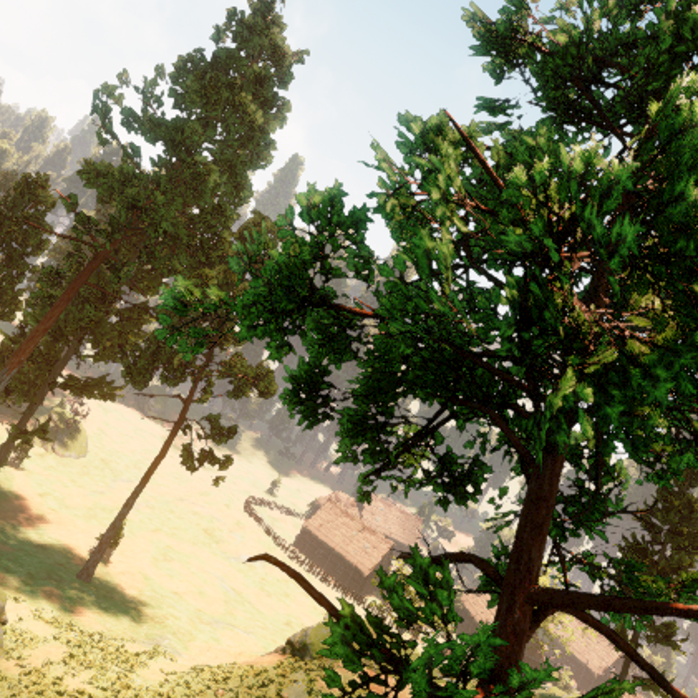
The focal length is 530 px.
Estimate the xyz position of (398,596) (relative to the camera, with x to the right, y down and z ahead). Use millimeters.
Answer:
(473, 2257, 5243)

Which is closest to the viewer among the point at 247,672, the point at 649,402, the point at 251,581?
the point at 649,402

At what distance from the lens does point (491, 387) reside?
795cm

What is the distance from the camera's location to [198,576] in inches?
2149

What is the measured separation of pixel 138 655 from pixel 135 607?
9.77 meters

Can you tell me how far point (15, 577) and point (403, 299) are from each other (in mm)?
40110

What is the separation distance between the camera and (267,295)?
6698 mm

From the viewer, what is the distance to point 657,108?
343 centimetres

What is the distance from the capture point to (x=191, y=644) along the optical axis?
38.5 metres

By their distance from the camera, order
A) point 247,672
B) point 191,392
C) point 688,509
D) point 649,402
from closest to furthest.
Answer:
point 649,402 → point 247,672 → point 688,509 → point 191,392

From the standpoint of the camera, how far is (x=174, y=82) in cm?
3818

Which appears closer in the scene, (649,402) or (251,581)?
(649,402)

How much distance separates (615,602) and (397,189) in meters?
4.83

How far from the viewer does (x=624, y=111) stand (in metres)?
8.10

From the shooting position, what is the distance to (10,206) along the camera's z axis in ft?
146

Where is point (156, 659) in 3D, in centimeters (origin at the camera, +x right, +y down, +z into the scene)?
(-1076, 1713, 3237)

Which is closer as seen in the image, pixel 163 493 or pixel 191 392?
pixel 191 392

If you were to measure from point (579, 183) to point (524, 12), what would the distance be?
573 centimetres

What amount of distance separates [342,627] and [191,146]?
35936 mm

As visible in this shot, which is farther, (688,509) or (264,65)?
(264,65)

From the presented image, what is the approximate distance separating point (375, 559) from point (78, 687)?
57.9m

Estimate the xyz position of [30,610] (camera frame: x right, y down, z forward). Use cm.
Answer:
(-1793, 1450, 3234)

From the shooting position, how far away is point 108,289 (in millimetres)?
40873
